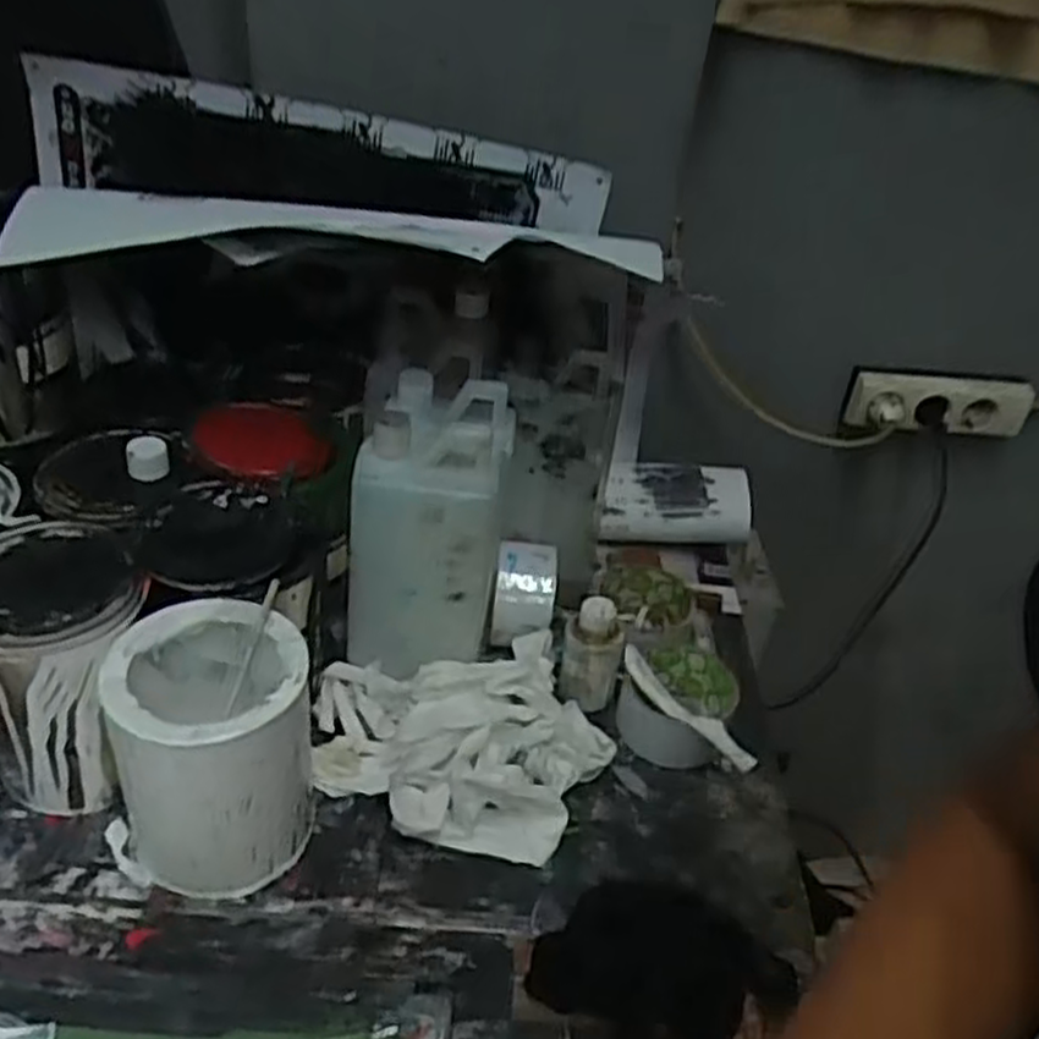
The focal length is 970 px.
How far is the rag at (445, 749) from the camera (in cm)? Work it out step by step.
Edge pixels: (312, 749), (616, 749)
Real size ≈ 21.0 cm
Size in the image = 616 - 312 = 304 px
Depth = focal length * real size / size in the image = 970 * 21.0 / 304 = 67.0 cm
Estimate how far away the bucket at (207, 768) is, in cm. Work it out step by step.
Edge pixels: (205, 599), (205, 898)
Real size ≈ 18.1 cm
Size in the image = 898 - 599 = 299 px
Depth = focal length * real size / size in the image = 970 * 18.1 / 299 = 58.7 cm
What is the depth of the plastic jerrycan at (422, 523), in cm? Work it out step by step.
Edge pixels: (429, 372), (387, 675)
Real size ≈ 21.4 cm
Size in the image = sqrt((429 - 387)^2 + (675 - 372)^2) = 306 px
Depth = focal length * real size / size in the image = 970 * 21.4 / 306 = 67.8 cm
